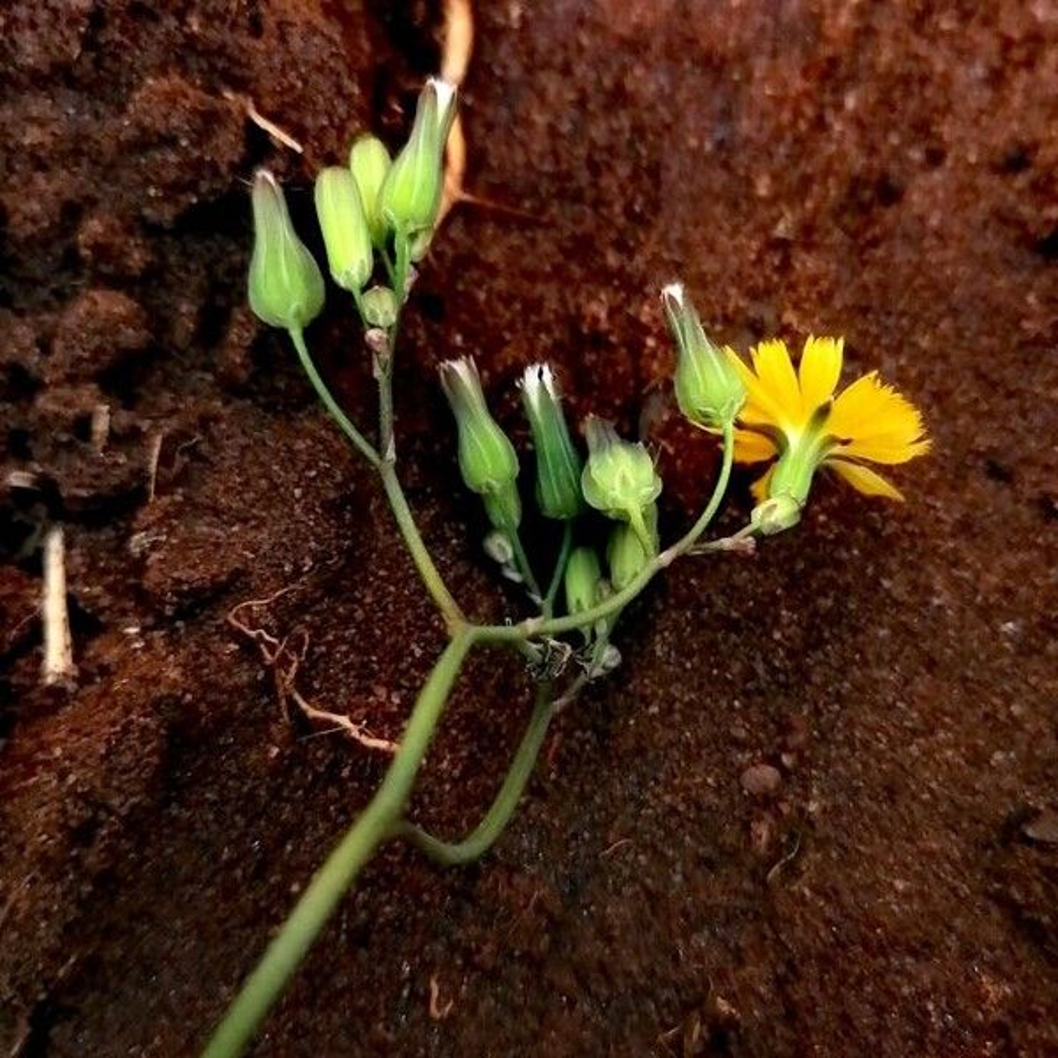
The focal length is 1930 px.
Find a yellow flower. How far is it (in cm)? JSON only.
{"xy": [820, 422], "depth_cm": 7.8}
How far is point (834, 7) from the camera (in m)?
0.078
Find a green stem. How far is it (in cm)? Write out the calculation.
Pixel: (341, 863)
Opposite edges: (221, 1057), (475, 637)
Apparent span = √((475 - 221)² + (1057 - 637)²) = 491 px
Actual span ≈ 1.8 cm
Distance from the camera = focal length × actual span / apparent span = 1930 × 1.8 / 491 = 7.1 cm
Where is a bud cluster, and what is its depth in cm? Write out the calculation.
Pixel: (355, 224)
Opposite edges: (263, 320), (455, 99)
Apparent span = √((455 - 263)² + (320 - 99)²) = 293 px
Actual span ≈ 1.2 cm
Distance from the camera = focal length × actual span / apparent span = 1930 × 1.2 / 293 = 7.9 cm
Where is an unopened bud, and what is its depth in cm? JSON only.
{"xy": [482, 441], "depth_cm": 7.8}
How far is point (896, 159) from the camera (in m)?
0.079
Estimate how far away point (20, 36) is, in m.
0.078
